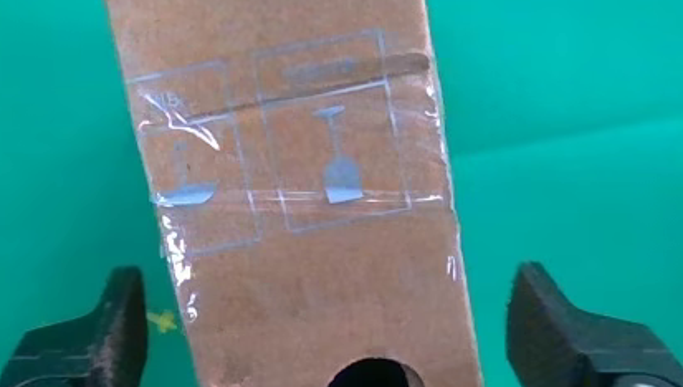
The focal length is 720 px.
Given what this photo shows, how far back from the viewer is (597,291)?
0.397m

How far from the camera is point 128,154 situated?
0.339 metres

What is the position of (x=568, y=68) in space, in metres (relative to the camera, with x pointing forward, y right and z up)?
(0.371, 0.110, 0.060)

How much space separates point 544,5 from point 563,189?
0.300 feet

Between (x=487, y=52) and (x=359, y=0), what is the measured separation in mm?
209

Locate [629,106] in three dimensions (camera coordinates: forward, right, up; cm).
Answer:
(38.1, 14.4, 4.3)

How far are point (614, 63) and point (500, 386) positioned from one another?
0.176 meters

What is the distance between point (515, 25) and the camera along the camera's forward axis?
0.363 meters

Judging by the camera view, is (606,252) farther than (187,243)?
Yes

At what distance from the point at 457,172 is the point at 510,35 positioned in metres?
0.070

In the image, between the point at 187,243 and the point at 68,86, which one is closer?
the point at 187,243

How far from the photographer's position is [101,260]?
1.133 feet

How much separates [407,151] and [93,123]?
0.692 ft

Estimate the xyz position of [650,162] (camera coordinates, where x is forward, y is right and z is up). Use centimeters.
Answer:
(38.9, 15.9, 1.5)

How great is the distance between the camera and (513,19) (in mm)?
362

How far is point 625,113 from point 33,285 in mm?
309

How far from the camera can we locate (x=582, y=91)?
37.5 cm

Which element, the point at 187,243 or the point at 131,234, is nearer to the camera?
the point at 187,243

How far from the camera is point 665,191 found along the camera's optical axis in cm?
39.3

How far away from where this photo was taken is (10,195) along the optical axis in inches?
13.08

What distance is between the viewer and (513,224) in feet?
1.253
